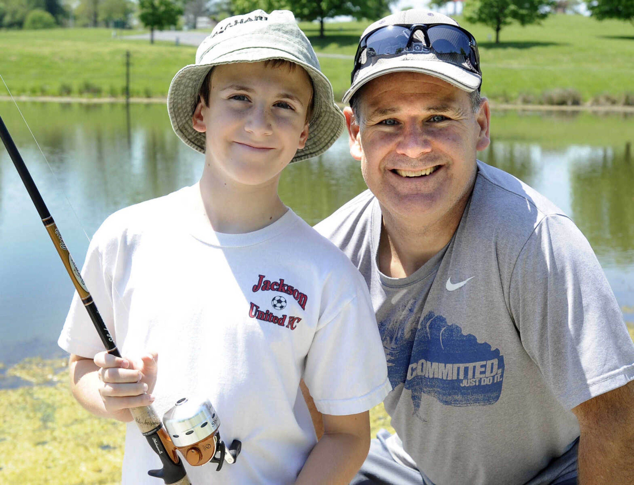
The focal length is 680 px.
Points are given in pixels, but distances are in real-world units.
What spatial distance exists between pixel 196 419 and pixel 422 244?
39.4 inches

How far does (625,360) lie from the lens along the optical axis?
183 centimetres

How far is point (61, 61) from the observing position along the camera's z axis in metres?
31.8

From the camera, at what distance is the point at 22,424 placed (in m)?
3.65

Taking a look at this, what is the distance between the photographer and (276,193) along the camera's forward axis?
196 cm

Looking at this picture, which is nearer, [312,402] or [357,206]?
[312,402]

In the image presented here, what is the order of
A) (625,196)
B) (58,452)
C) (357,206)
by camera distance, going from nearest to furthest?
(357,206) < (58,452) < (625,196)

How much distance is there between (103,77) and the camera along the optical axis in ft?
97.8

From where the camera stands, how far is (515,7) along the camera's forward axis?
155 feet

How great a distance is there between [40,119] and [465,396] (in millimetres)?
18811

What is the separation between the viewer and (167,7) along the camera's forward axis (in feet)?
164

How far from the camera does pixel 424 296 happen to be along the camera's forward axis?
7.18 ft

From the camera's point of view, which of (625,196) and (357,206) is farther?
(625,196)

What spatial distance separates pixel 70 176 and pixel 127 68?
20221mm

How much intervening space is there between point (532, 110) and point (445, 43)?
24.8 m

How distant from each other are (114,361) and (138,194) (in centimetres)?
839

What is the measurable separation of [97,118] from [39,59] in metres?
14.2

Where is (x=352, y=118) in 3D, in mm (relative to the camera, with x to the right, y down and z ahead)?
(127, -442, 2412)

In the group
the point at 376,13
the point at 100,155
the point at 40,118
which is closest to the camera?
the point at 100,155

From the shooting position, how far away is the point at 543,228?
76.3 inches

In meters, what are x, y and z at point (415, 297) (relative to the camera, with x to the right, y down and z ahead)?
(0.32, 0.18, 2.21)

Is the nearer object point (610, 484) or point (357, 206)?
point (610, 484)

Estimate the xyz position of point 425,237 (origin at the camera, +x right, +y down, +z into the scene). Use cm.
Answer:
(36, -2, 222)
